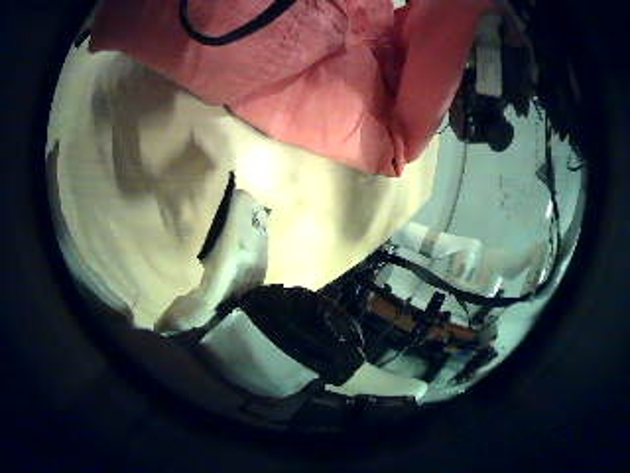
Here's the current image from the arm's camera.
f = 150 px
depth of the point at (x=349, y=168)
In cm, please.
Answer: Approx. 20 cm
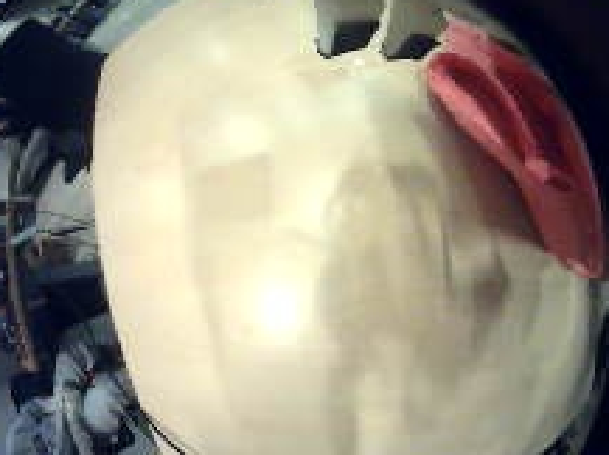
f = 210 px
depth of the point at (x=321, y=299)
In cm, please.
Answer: Approx. 14 cm
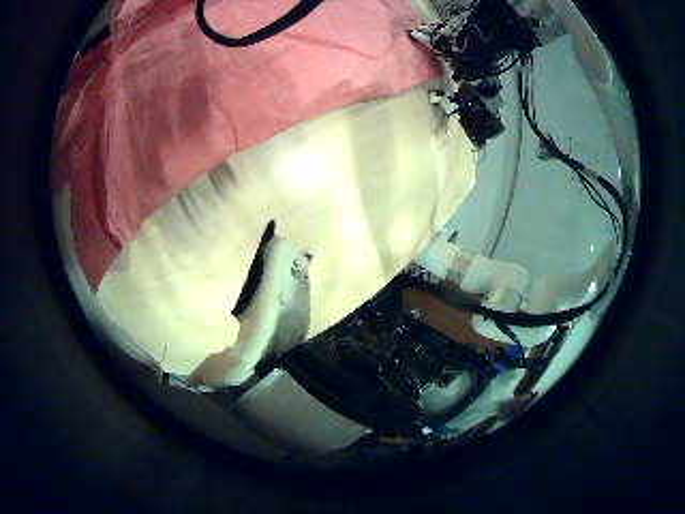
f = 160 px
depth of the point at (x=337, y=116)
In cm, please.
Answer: Approx. 17 cm
